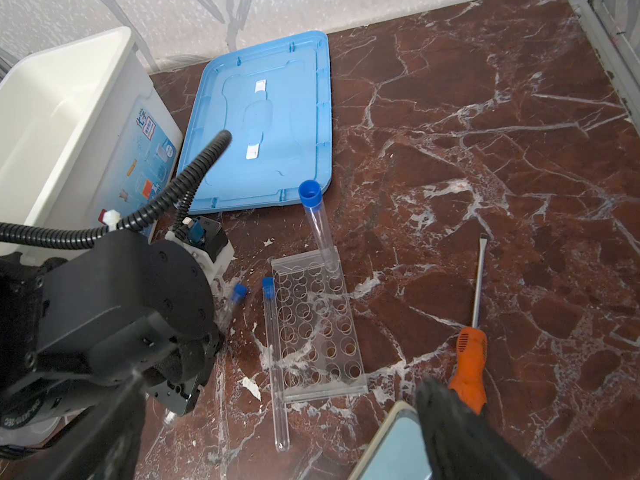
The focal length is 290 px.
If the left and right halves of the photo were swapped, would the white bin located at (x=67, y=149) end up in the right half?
yes
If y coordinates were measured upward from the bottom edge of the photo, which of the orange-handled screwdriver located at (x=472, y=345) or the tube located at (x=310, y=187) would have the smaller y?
the orange-handled screwdriver
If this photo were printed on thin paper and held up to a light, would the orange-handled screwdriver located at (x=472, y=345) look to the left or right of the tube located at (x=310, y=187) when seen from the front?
right
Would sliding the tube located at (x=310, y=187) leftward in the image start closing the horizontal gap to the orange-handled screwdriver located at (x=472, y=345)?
no
